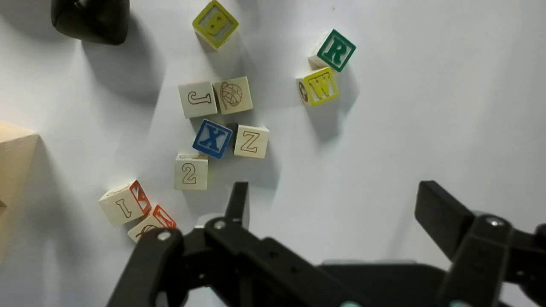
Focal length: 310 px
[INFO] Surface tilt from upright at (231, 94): 89 deg
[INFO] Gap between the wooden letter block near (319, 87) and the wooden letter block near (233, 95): 0.050 metres
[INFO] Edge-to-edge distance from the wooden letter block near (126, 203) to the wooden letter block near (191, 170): 0.034 metres
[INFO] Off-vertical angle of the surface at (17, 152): 1 deg
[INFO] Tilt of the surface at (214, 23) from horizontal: 0 deg
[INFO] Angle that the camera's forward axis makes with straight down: 16 deg
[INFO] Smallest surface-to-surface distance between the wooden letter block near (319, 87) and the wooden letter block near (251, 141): 0.046 metres
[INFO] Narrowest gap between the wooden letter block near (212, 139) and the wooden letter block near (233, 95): 0.011 metres
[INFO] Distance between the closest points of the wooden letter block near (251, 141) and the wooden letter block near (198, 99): 0.024 metres
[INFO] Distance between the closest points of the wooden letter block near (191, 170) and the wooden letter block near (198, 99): 0.037 metres
